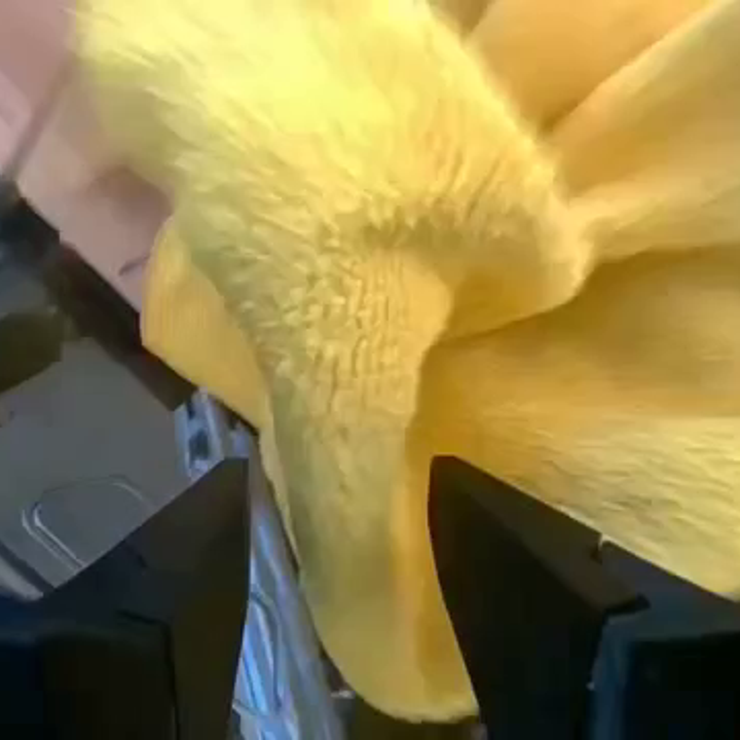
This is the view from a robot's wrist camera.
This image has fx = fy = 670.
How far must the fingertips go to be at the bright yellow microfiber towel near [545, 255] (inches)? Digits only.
2.2

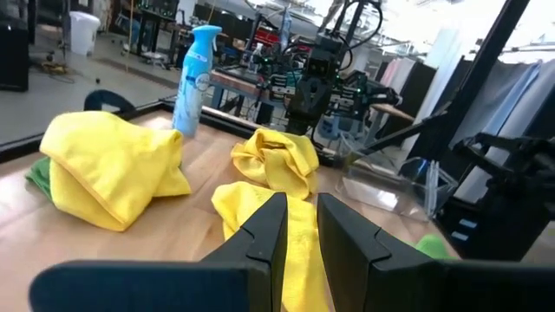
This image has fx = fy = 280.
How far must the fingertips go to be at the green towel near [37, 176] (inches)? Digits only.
14.7

